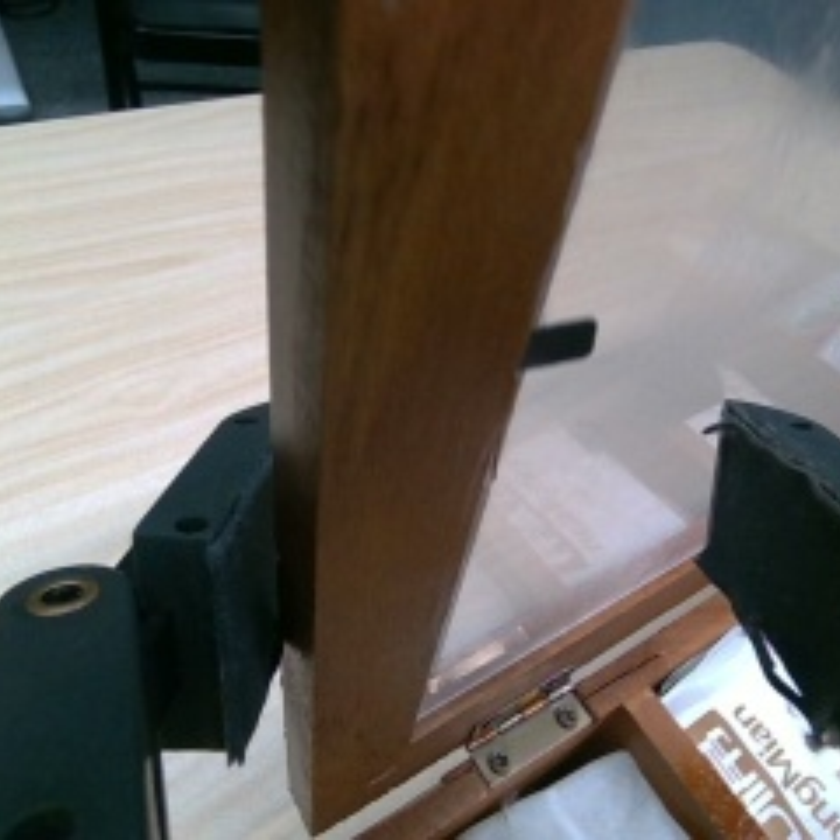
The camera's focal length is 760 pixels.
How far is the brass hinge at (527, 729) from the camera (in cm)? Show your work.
Actual size ≈ 2.3 cm
Endpoints: (477, 762), (577, 697)
Size in pixels = sqrt((577 - 477)^2 + (762 - 697)^2) = 119 px
Depth = focal length * actual size / size in pixels = 760 * 2.3 / 119 = 14.7 cm
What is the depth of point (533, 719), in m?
0.140
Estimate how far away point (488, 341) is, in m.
0.056
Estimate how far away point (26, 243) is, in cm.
27.6
